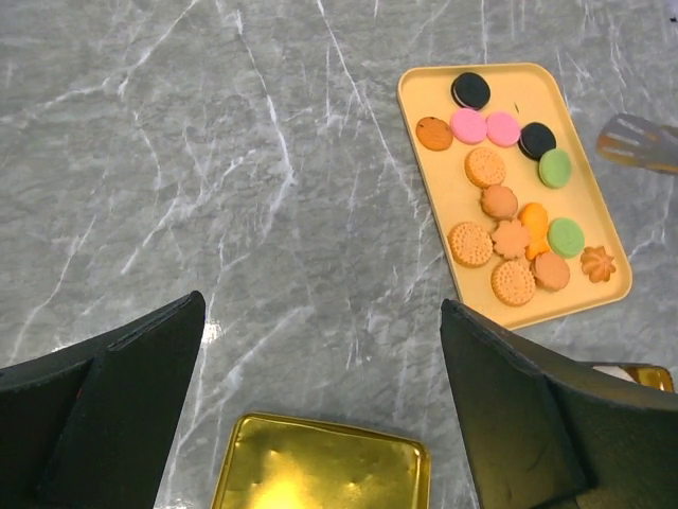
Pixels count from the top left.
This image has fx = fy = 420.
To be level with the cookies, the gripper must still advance 247 millimeters.
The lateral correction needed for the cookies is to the right.
